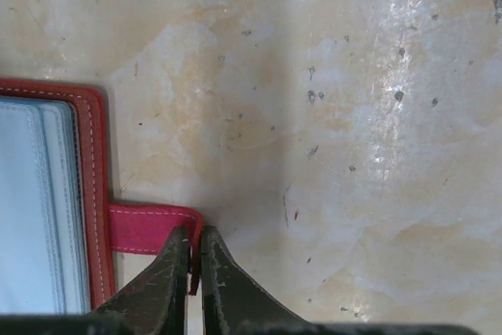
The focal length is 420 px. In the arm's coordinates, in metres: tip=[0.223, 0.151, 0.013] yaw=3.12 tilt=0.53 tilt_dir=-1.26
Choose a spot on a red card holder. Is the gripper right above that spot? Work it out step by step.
Red card holder: pixel (125, 227)
Going straight down, the gripper lands at: (199, 231)
Offset right in the image ≈ -0.026 m
Offset up in the image ≈ 0.001 m
Image right, in the arm's axes = (cos(yaw), sin(yaw)) = (cos(3.12), sin(3.12)) = (-1.000, 0.022)
Image up, in the arm's axes = (-sin(yaw), cos(yaw)) = (-0.022, -1.000)
Move = offset right × image right + offset up × image up = -0.026 × (-1.000, 0.022) + 0.001 × (-0.022, -1.000) = (0.026, -0.002) m
Target = tip + move = (0.223, 0.151) + (0.026, -0.002) = (0.249, 0.149) m
Length of the move = √(0.026² + (-0.002)²) = 0.026 m
Lined up (within 0.02 m)? 0.026 ≥ 0.02, so no
